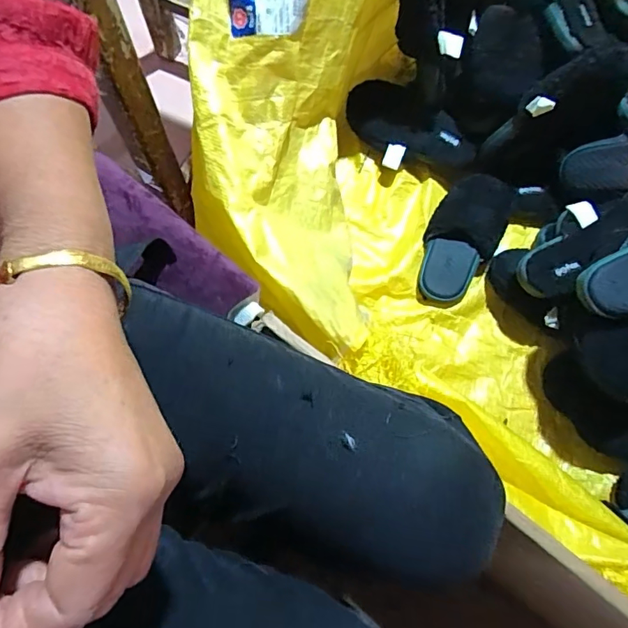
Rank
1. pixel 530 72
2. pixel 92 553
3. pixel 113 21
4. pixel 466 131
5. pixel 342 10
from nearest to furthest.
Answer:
pixel 92 553, pixel 113 21, pixel 342 10, pixel 530 72, pixel 466 131

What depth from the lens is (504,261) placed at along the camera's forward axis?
714 mm

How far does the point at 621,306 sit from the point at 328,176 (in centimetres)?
37.4

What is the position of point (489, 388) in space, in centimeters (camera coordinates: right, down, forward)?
(26.1, 11.1, 70.5)

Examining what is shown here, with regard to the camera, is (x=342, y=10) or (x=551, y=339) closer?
(x=342, y=10)

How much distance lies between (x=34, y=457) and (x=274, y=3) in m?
0.48

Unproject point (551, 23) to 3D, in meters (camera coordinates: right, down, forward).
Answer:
(0.318, -0.388, 0.633)

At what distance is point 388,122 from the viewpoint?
0.77m

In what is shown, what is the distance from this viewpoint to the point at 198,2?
463 millimetres

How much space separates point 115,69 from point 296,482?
40.8cm

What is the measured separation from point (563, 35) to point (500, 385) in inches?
18.93

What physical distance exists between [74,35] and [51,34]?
14 millimetres

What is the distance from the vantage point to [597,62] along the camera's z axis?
1.968ft

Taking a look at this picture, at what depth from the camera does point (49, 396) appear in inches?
5.61

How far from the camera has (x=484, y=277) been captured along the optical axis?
73.6cm

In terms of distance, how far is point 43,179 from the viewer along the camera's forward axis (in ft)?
0.60

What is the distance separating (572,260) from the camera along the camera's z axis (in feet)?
2.06

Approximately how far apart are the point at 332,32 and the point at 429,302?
388 mm

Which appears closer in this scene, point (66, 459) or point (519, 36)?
point (66, 459)

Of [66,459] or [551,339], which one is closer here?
[66,459]

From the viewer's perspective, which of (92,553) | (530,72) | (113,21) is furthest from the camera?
(530,72)

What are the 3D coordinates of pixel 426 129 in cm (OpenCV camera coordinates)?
(18.1, -29.7, 76.3)

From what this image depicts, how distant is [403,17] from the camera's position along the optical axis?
66.9cm
